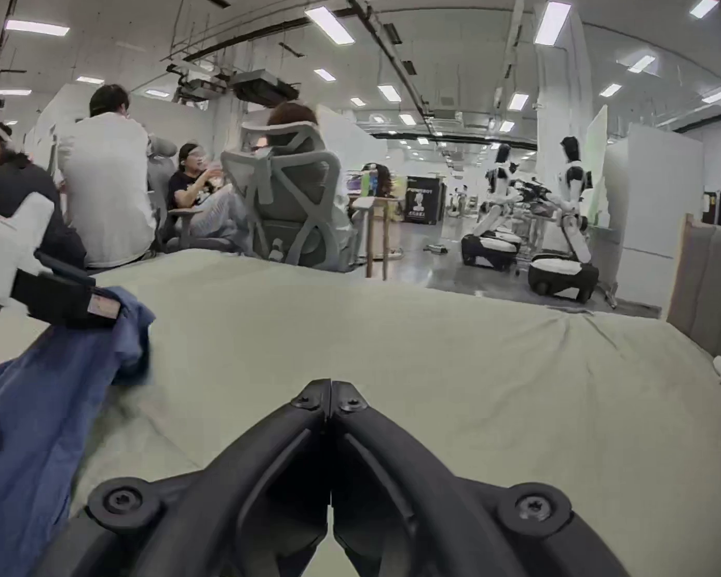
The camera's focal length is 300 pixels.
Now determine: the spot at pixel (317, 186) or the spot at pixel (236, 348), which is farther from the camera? The spot at pixel (317, 186)
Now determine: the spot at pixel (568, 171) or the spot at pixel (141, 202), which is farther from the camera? The spot at pixel (568, 171)
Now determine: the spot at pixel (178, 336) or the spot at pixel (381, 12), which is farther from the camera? The spot at pixel (381, 12)
